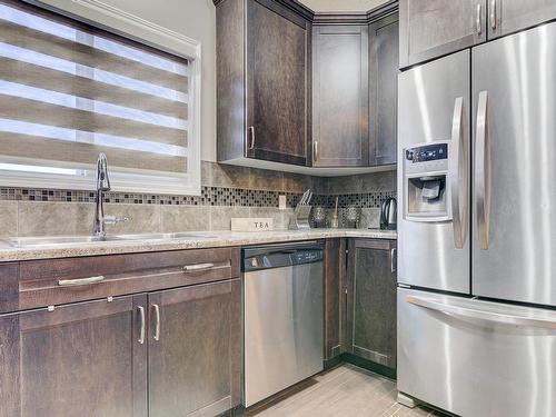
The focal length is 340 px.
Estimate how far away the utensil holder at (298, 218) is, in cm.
278.7
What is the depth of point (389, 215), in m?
2.578
